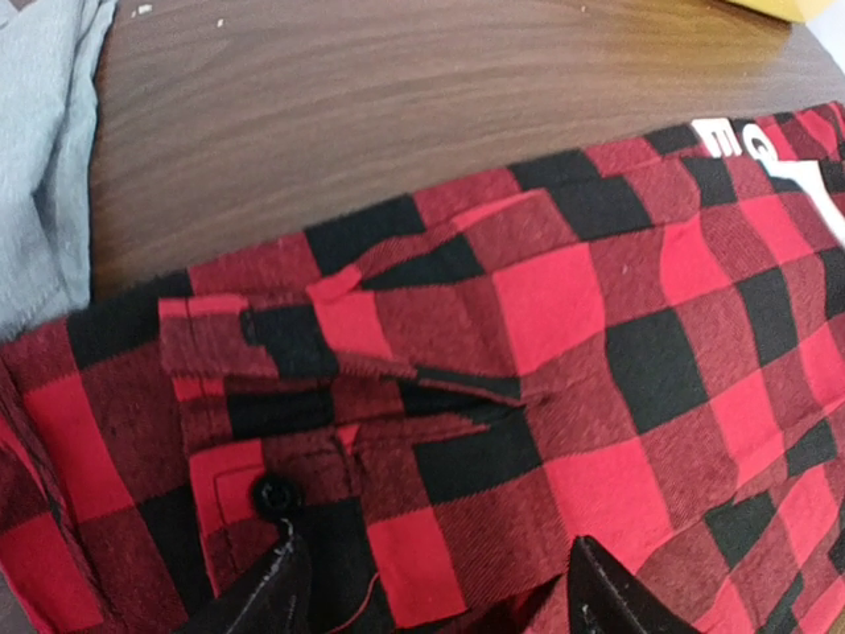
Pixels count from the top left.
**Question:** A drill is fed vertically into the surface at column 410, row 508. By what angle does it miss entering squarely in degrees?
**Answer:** approx. 6 degrees

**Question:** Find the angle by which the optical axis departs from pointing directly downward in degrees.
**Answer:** approx. 19 degrees

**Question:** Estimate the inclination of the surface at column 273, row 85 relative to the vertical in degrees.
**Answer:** approx. 90 degrees

